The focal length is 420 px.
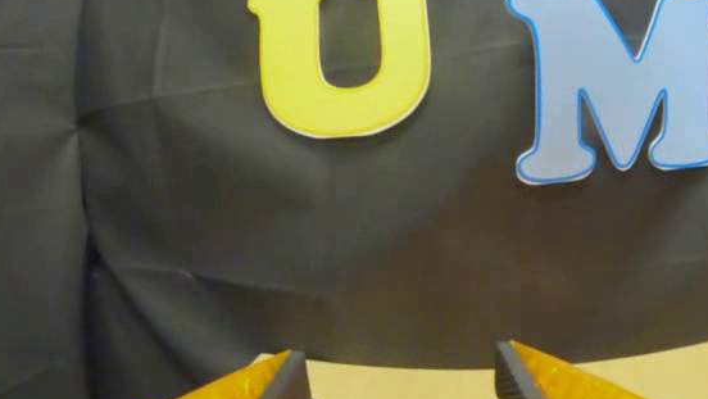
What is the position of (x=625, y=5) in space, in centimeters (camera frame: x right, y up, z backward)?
(41.5, 33.6, -46.4)

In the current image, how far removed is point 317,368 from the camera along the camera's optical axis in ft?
2.35

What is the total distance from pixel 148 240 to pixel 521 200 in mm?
706

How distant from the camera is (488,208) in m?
0.57

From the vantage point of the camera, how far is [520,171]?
1.808ft

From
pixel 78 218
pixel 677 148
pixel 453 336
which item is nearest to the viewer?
pixel 677 148

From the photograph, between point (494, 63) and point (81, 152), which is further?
point (81, 152)

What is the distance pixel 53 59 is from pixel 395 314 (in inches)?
38.05

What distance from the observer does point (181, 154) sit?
2.349 ft

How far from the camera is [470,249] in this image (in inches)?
23.54

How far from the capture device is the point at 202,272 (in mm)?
748

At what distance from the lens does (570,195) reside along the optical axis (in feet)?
1.78

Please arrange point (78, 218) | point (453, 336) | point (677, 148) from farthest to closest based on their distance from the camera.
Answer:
point (78, 218) > point (453, 336) > point (677, 148)

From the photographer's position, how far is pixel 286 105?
2.057ft

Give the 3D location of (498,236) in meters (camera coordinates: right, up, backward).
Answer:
(0.212, -0.065, -0.580)

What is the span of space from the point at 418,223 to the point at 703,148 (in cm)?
48.7

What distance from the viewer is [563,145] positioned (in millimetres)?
524

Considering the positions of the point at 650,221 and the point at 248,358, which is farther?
the point at 248,358

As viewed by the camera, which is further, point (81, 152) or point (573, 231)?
point (81, 152)

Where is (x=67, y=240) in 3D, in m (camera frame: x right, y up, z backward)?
(-0.653, -0.119, -0.763)

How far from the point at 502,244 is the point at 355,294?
0.26 m

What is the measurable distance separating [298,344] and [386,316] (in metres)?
0.19

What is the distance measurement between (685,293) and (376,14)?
29.92 inches
